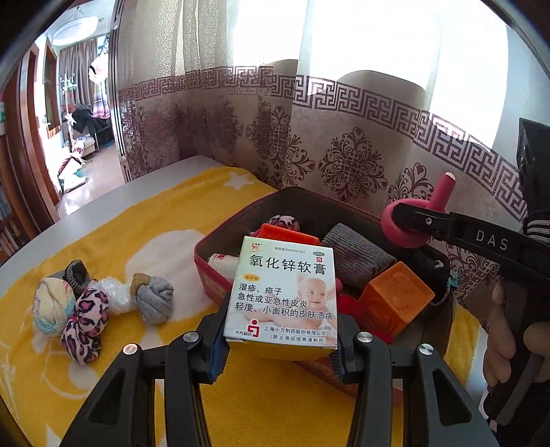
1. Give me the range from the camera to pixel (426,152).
19.2 cm
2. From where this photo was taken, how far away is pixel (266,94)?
35.0 cm
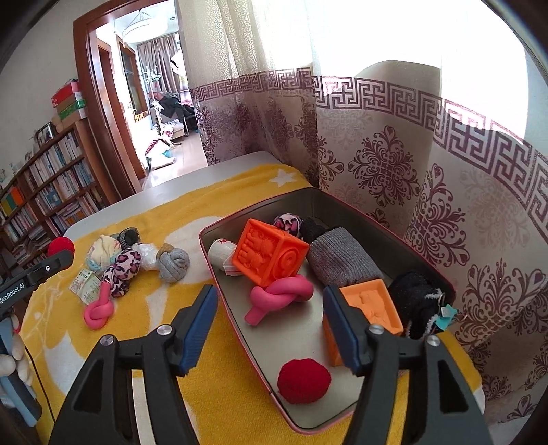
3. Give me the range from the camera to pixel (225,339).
19.7 cm
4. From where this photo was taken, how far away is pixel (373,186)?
33.3 cm
